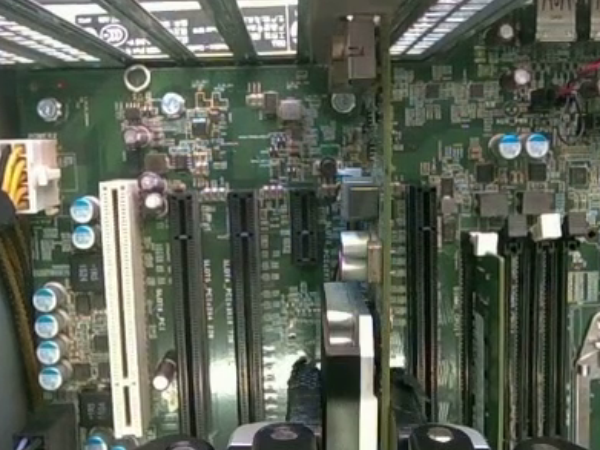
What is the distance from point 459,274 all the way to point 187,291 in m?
0.096

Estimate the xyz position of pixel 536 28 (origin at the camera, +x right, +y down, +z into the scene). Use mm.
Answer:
(77, -64, 191)

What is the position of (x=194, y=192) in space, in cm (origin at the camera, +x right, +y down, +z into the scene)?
(-3.6, -1.1, 20.9)

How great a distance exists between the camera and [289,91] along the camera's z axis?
20.7 cm

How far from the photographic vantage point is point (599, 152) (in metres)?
0.209

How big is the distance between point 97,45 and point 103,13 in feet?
0.123

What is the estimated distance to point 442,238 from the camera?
0.212 metres

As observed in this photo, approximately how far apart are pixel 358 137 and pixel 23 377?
145 mm

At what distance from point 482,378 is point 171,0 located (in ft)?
0.542

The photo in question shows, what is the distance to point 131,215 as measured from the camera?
0.202m

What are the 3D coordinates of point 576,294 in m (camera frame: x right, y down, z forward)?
(0.100, 0.025, 0.215)

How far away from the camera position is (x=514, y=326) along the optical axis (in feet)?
0.707

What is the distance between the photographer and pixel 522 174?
0.689 ft

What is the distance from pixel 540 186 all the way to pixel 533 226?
0.020 metres

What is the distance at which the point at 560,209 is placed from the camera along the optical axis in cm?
21.1

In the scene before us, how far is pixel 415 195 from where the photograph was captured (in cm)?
20.8

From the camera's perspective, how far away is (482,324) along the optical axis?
211 mm

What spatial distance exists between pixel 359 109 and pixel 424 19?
0.229 feet
